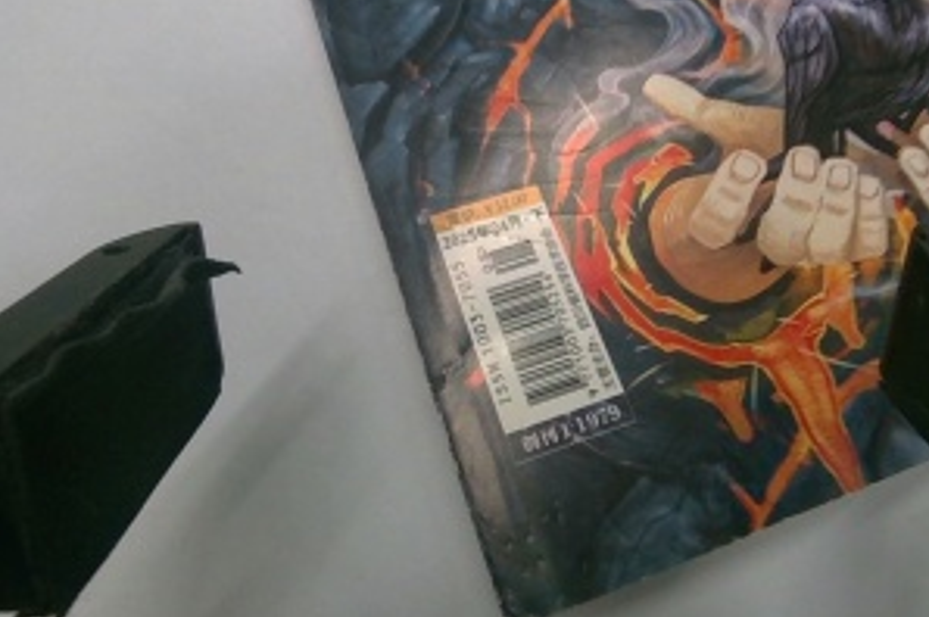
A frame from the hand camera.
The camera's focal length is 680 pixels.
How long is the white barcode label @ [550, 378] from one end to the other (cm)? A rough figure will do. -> 5 centimeters.
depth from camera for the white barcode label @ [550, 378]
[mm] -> 118 millimeters.
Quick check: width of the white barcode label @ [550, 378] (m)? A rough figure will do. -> 0.02 meters.
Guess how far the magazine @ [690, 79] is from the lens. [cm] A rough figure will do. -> 14 centimeters.
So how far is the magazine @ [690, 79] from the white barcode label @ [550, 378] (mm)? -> 68 millimeters.
